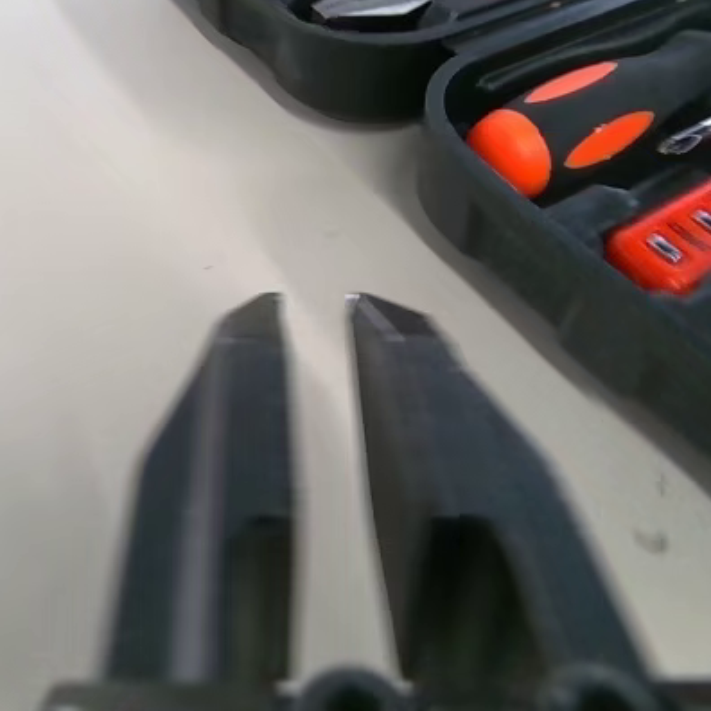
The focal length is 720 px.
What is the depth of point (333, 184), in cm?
17.6
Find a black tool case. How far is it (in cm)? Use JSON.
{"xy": [686, 356], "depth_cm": 12.2}
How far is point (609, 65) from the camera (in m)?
0.174
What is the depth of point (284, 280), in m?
0.156
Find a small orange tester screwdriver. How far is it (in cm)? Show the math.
Pixel: (552, 137)
Edges: (584, 67), (629, 147)
Size in the image = √((629 − 584)² + (147 − 67)²) = 92 px
Actual size ≈ 2.2 cm
Distance from the camera = focal length × actual size / size in the image = 720 × 2.2 / 92 = 17.2 cm
